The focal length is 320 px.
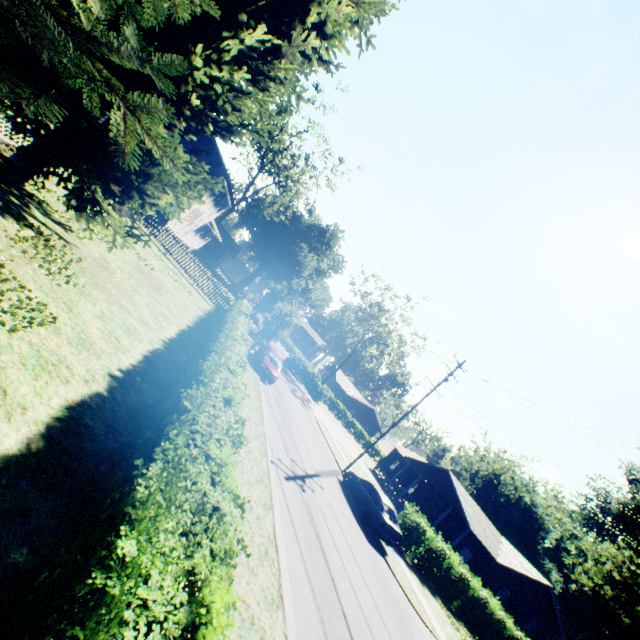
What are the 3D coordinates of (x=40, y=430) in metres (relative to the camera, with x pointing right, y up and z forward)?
(-3.88, -1.53, 4.44)

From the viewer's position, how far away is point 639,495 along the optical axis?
132 feet

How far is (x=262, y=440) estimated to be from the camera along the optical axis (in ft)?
39.7

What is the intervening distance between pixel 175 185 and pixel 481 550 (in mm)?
36823

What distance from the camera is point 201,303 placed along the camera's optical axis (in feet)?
75.7

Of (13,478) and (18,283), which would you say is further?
(18,283)

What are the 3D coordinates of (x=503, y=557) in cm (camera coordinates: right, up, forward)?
(1600, -2071, 2791)

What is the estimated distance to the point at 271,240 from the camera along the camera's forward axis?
63.0 m

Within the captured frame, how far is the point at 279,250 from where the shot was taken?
65000 millimetres

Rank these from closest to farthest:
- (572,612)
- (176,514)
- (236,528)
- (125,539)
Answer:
1. (125,539)
2. (176,514)
3. (236,528)
4. (572,612)

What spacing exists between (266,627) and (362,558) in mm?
8703

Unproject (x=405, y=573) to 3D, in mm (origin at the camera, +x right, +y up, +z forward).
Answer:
(4384, -12997, 16406)

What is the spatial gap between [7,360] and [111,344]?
3029 millimetres

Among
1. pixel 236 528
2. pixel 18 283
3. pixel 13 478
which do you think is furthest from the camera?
pixel 18 283

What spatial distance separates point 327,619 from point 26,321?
28.9 feet

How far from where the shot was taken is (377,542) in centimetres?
1623

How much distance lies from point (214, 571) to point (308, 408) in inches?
1192

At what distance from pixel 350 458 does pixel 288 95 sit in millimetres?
30683

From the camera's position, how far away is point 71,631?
1822mm

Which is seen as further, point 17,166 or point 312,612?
point 17,166

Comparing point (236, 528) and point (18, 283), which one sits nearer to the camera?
point (236, 528)

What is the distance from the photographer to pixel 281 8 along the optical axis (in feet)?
32.1

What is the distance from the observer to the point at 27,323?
5.79 m
